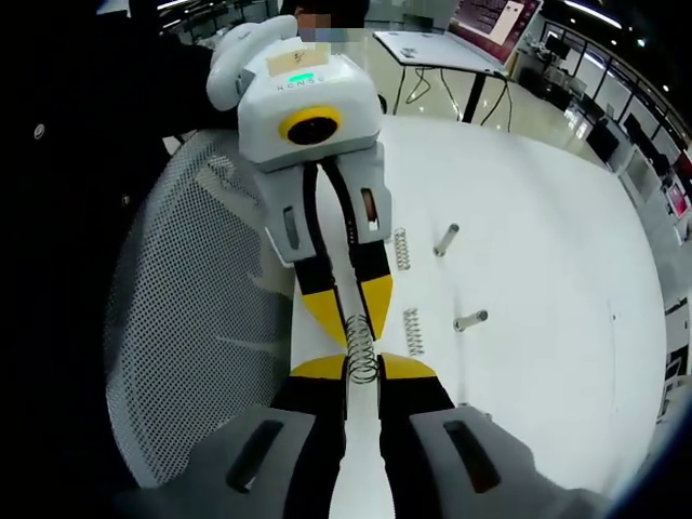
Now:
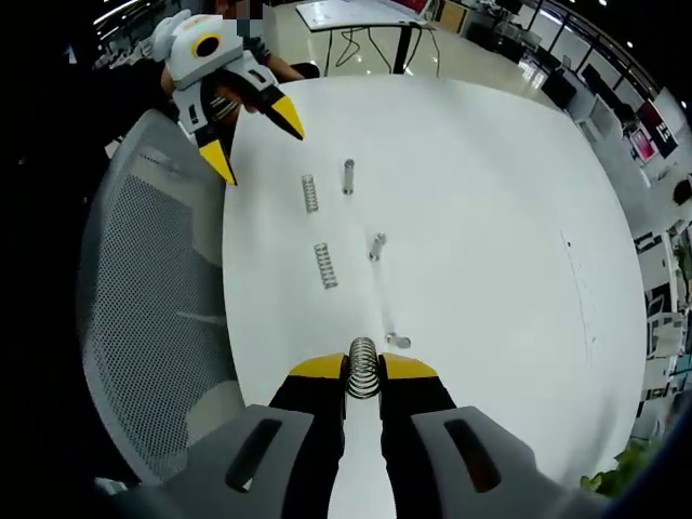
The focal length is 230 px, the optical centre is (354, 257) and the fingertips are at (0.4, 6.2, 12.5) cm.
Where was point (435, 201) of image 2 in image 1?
[517, 274]
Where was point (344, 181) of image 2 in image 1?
[439, 241]
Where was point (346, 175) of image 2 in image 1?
[445, 238]
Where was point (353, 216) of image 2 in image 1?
[444, 282]
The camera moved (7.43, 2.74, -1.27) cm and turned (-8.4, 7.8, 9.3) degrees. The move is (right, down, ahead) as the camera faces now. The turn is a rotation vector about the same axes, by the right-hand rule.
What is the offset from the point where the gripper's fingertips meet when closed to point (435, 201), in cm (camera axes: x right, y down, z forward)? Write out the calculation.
Match in image 1: (517, 274)
Lens distortion: too large to triangulate
Depth by eye ≈ 30.3 cm
Right of the camera ≈ 11.4 cm
Down from the camera ≈ -7.9 cm
Offset = (right, down, depth) − fingertips = (11.4, -7.9, 30.3) − (0.4, 6.2, 12.5) = (11.0, -14.1, 17.8) cm
Is that point where the fingertips would close? no
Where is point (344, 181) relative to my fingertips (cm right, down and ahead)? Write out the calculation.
Match in image 1: (439, 241)
Lens distortion: too large to triangulate
Depth by eye ≈ 27.7 cm
Right of the camera ≈ -1.3 cm
Down from the camera ≈ -9.6 cm
Offset = (right, down, depth) − fingertips = (-1.3, -9.6, 27.7) − (0.4, 6.2, 12.5) = (-1.7, -15.8, 15.2) cm
Is that point where the fingertips would close? no
